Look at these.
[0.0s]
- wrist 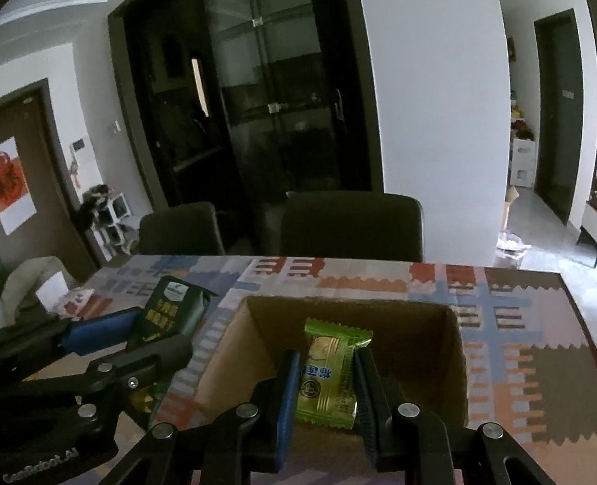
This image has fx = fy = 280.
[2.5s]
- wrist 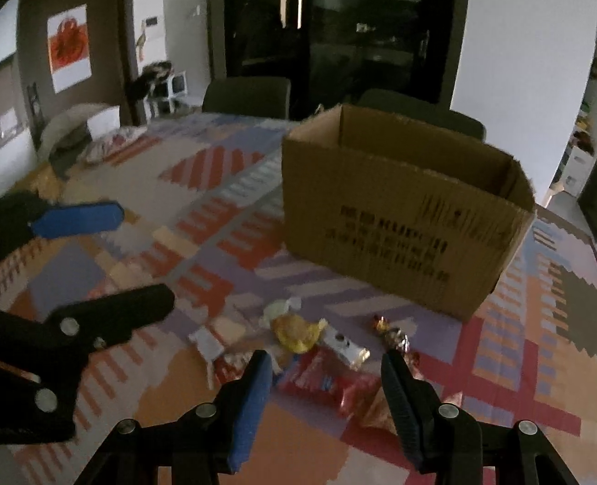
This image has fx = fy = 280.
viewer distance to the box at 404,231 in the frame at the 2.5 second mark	0.8 feet
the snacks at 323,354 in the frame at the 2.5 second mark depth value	0.8 feet
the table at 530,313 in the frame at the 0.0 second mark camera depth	1.2 feet
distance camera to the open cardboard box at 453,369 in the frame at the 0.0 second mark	0.7 feet
